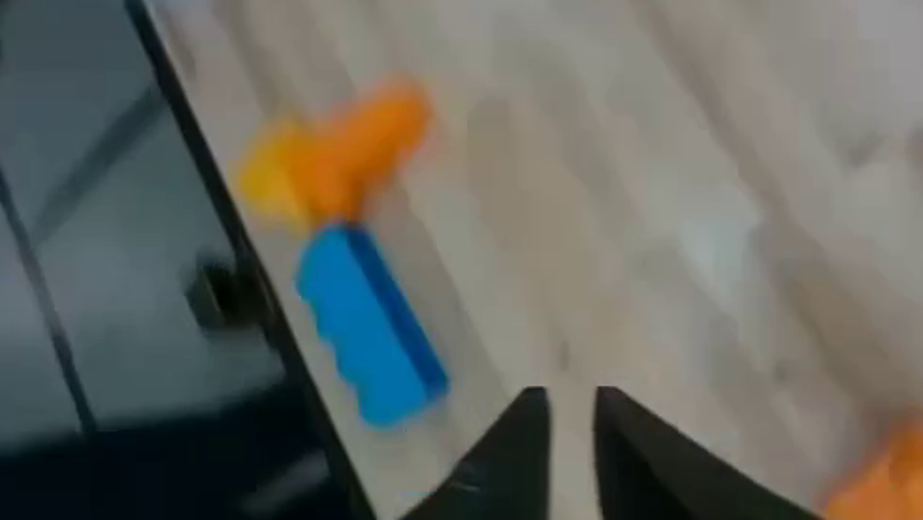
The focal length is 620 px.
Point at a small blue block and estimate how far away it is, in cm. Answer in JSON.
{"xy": [370, 328], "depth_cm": 38.9}
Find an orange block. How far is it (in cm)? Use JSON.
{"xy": [914, 488], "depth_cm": 24.6}
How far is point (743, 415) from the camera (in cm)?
32.4
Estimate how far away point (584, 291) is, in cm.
35.8
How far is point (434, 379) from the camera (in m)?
0.38
